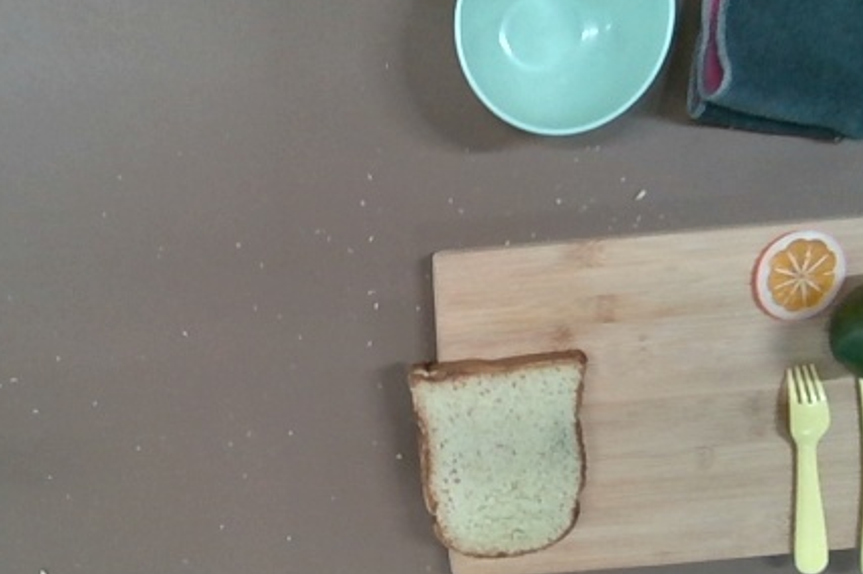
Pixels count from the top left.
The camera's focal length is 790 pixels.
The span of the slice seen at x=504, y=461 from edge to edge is 10.8 centimeters.
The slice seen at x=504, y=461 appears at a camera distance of 52.0 centimeters.
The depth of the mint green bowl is 45.5 centimeters.
